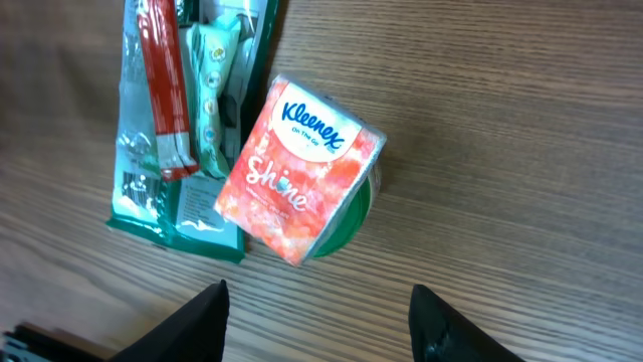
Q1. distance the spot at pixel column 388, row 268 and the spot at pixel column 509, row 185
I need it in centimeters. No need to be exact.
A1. 11 centimeters

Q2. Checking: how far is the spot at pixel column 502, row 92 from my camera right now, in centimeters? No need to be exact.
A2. 21 centimeters

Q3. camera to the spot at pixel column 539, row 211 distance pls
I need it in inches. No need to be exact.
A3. 9 inches

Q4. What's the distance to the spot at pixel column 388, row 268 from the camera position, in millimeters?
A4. 258 millimeters

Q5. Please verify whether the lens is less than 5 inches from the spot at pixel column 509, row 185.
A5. no

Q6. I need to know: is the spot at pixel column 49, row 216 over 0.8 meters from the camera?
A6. no

